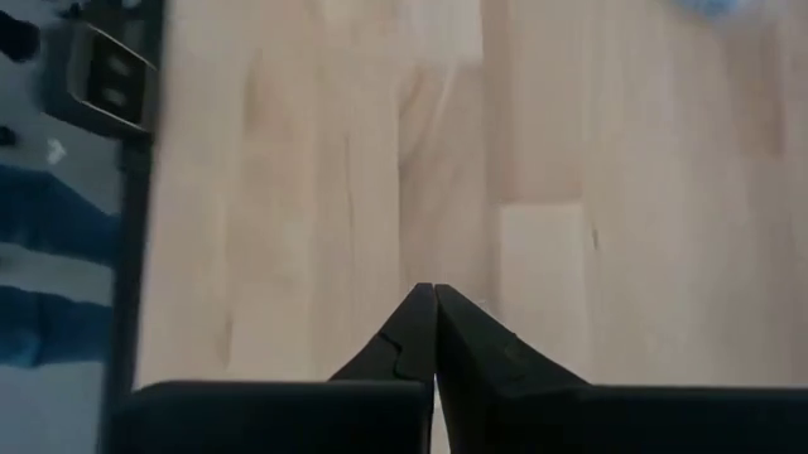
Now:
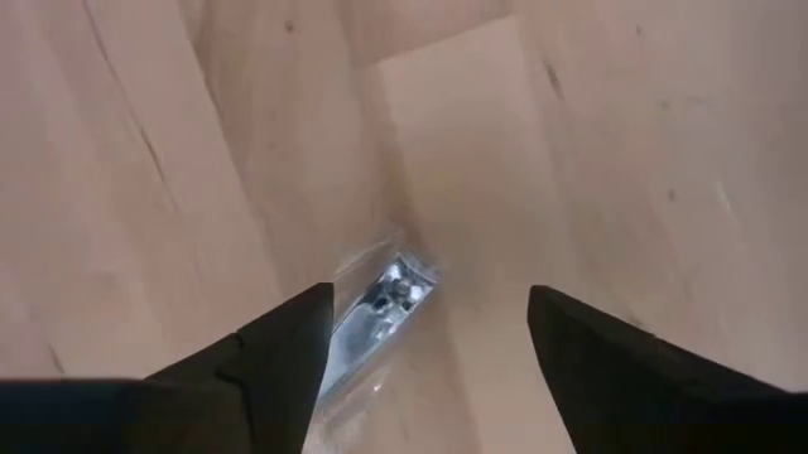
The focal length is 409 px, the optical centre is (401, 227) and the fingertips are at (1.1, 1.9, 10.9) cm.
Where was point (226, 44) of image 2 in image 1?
[418, 173]
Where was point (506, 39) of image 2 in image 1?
[575, 215]
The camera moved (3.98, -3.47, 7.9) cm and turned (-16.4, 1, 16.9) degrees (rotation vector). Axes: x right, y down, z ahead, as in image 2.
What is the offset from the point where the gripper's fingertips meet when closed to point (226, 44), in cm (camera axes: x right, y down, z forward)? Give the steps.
In image 1: (418, 173)
Lens distortion: small
Corrected for the turn = (418, 173) rotated by (16.4, -1, -16.9) degrees = (376, 46)
Disparity in x = 376 - 226 = 150 px
Pixels from centre = 376 - 401 = -25 px
Depth = (focal length * move right - pixels from centre * move ahead) / disparity = (409 * 3.98 - (-25) * 7.9) / 150 = (1627.82 - (-197.5)) / 150 = 1825.32 / 150 = 12.2 cm
Right of the camera = (x - centre x) * depth / focal length = (226 - 401) * 12.2 / 409 = -5.2 cm
Down from the camera = (y - centre y) * depth / focal length = (44 - 227) * 12.2 / 409 = -5.5 cm
Offset = (right, down, depth) - fingertips = (-5.2, -5.5, 12.2) - (1.1, 1.9, 10.9) = (-6.3, -7.4, 1.3) cm
If I closed now, would that point be between the fingertips? no
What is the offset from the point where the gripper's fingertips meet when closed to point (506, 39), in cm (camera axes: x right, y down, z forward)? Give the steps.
In image 1: (575, 215)
Lens distortion: small
Corrected for the turn = (575, 215) rotated by (16.4, -1, -16.9) degrees = (549, 42)
Disparity in x = 549 - 506 = 43 px
Pixels from centre = 549 - 401 = 148 px
Depth = (focal length * move right - pixels from centre * move ahead) / disparity = (409 * 3.98 - 148 * 7.9) / 43 = (1627.82 - 1169.2) / 43 = 458.62 / 43 = 10.7 cm
Right of the camera = (x - centre x) * depth / focal length = (506 - 401) * 10.7 / 409 = 2.7 cm
Down from the camera = (y - centre y) * depth / focal length = (39 - 227) * 10.7 / 409 = -4.9 cm
Offset = (right, down, depth) - fingertips = (2.7, -4.9, 10.7) - (1.1, 1.9, 10.9) = (1.6, -6.8, -0.2) cm
If I closed now, would that point be between the fingertips? no
